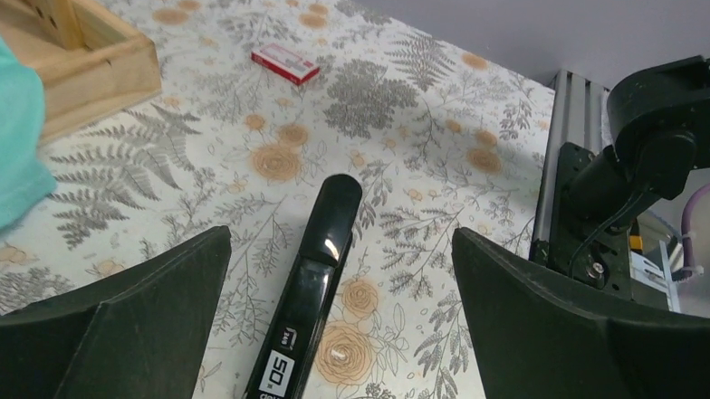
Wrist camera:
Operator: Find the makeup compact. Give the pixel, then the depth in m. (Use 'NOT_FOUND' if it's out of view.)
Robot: NOT_FOUND
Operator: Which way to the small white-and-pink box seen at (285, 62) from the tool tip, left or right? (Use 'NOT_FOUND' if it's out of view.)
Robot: Left
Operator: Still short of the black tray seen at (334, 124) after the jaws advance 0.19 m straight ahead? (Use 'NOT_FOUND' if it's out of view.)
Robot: NOT_FOUND
